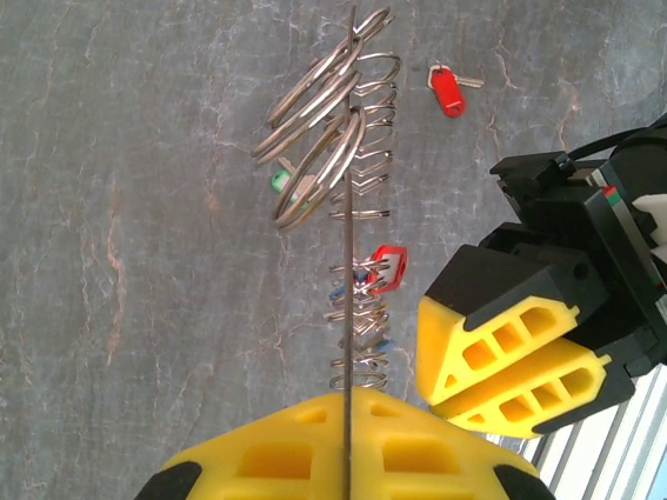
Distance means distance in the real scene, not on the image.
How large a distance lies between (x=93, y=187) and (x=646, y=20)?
1.858ft

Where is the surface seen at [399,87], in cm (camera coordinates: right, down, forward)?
(6.5, -15.9, 44.8)

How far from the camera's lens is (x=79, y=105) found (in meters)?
0.474

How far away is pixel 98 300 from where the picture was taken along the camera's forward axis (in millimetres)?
459

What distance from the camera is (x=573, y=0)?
0.438m

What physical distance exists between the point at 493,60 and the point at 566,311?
0.358 metres

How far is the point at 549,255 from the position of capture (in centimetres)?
16.6

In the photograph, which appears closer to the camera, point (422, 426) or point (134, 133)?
point (422, 426)

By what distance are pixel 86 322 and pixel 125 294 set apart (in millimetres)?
48

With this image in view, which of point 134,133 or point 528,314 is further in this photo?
point 134,133

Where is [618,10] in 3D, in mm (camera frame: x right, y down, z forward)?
(275, -232, 434)

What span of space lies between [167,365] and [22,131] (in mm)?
287

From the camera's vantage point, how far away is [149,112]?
0.467m

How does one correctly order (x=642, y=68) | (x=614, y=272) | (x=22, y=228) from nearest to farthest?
(x=614, y=272), (x=642, y=68), (x=22, y=228)

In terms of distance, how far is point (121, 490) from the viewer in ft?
1.461

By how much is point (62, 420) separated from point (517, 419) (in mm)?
448

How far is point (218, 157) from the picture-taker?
0.458m

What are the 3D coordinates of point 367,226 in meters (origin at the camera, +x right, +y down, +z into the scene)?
(0.033, -0.023, 0.441)

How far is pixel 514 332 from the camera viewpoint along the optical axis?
0.531 feet

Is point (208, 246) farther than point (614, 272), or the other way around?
point (208, 246)

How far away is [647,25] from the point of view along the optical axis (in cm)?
43.0

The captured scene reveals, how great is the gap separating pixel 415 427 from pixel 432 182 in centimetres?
38.5

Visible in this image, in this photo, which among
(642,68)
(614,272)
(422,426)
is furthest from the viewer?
(642,68)
